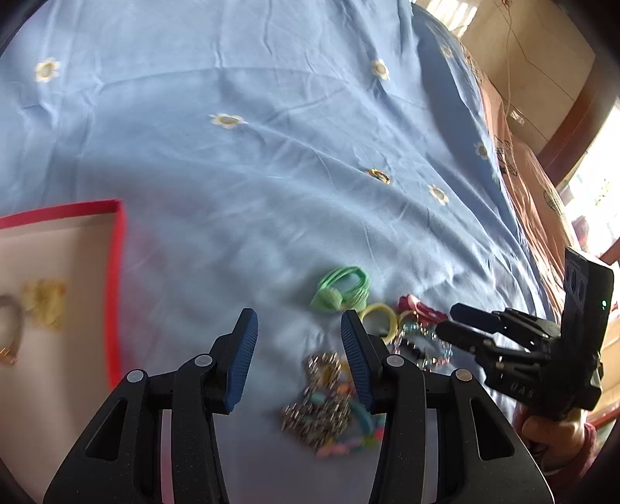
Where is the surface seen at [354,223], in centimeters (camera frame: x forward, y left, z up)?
(22.1, -5.3, 3.0)

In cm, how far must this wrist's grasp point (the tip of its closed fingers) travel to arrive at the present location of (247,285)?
5.7

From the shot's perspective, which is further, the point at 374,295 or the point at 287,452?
the point at 374,295

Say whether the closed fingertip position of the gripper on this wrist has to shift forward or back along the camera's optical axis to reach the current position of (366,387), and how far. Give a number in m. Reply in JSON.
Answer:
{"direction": "back", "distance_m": 0.061}

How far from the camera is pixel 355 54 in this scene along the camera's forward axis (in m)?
0.322

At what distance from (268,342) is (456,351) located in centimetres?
18.1

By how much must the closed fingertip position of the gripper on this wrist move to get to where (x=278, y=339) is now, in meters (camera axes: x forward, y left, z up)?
(0.027, 0.014, -0.023)

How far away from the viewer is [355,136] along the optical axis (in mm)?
332

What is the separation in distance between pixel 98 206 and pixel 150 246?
61 millimetres

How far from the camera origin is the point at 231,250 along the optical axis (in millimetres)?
182

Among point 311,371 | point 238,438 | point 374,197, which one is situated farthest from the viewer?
point 374,197

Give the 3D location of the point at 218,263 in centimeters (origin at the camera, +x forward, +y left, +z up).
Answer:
(17.4, 6.1, -0.6)

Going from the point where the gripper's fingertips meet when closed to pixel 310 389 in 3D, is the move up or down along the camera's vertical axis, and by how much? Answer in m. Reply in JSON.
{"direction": "down", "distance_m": 0.056}

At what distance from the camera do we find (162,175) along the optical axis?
189mm

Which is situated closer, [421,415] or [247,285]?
[421,415]

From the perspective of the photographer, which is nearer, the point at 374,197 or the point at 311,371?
the point at 311,371

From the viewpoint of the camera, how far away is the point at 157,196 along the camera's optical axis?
18.3 centimetres

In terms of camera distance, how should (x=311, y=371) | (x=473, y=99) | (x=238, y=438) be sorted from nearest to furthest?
(x=238, y=438)
(x=311, y=371)
(x=473, y=99)

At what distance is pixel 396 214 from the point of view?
254 millimetres

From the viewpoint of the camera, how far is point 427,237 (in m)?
0.250

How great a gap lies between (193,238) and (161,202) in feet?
0.165

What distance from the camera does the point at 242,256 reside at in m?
0.182

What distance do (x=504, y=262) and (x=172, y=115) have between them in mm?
534

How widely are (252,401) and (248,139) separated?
0.256m

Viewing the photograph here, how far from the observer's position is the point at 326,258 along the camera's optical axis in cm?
20.1

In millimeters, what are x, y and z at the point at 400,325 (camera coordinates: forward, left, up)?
(183, -86, -59)

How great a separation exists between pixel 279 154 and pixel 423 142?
0.361m
